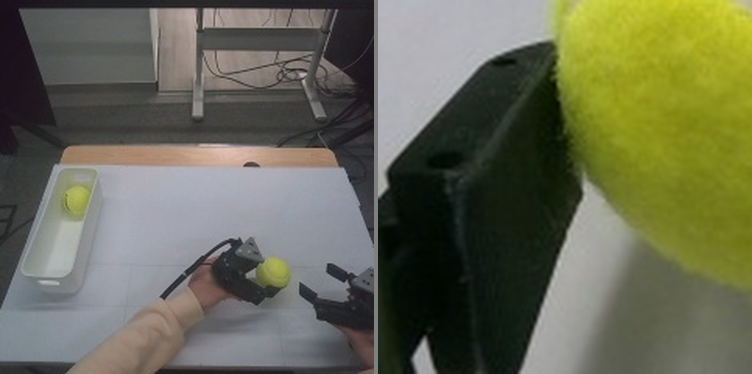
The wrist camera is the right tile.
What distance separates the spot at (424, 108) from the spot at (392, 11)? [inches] 1.1 inches
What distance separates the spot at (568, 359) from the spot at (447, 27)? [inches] 3.1 inches
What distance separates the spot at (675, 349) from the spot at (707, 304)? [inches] 0.4 inches
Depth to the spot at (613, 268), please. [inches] 5.4 inches
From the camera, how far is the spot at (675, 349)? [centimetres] 12.8 centimetres
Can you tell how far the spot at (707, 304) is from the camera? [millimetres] 131 millimetres
